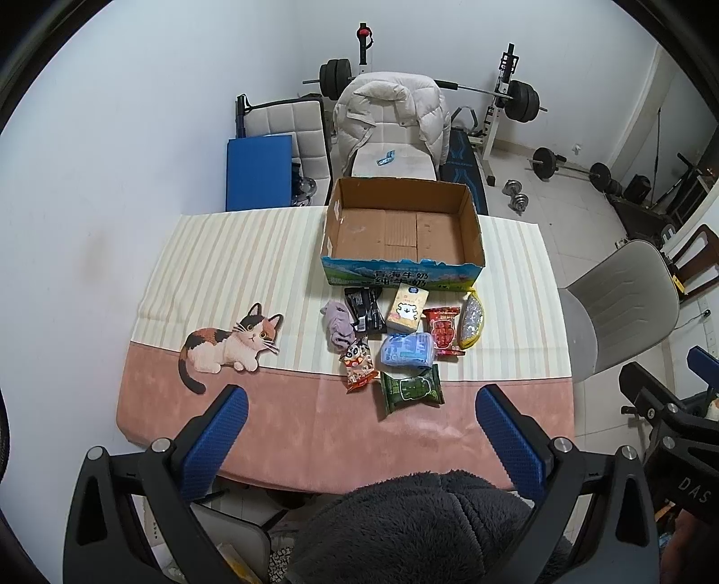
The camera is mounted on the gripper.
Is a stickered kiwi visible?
no
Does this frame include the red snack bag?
yes
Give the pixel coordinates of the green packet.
(411,392)
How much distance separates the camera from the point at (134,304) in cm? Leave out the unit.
60
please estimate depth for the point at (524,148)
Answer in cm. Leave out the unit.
189
